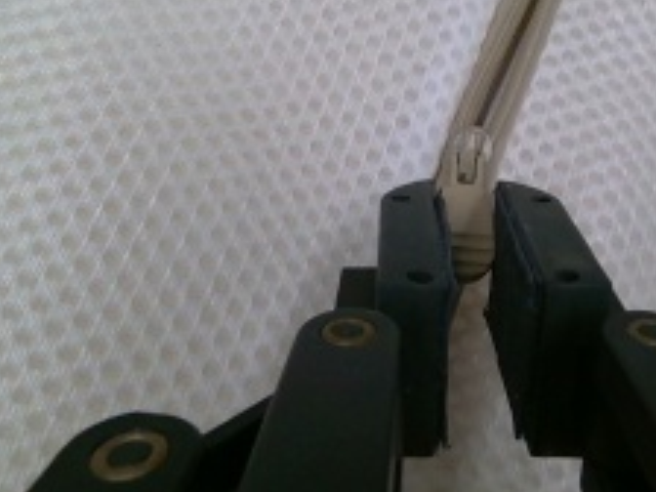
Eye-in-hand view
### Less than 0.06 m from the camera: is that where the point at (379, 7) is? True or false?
false

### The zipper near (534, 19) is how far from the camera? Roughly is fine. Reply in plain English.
The estimated depth of the zipper near (534, 19) from the camera is 0.13 m.

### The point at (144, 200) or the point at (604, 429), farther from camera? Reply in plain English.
Depth comparison of the point at (144, 200) and the point at (604, 429): the farther is the point at (144, 200).

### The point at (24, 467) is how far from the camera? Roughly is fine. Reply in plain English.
Relative to the camera, the point at (24, 467) sits at a depth of 0.11 m.

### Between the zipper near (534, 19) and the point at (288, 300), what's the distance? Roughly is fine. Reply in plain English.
The segment joining the zipper near (534, 19) and the point at (288, 300) has a length of 0.08 m.

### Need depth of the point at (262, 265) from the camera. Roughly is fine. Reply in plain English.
Relative to the camera, the point at (262, 265) sits at a depth of 0.12 m.

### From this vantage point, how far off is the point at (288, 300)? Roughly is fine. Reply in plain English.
Judging by eye, the point at (288, 300) is 0.12 m from the camera.

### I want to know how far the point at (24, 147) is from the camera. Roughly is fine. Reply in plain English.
Seen from the camera, the point at (24, 147) lies at a depth of 0.12 m.

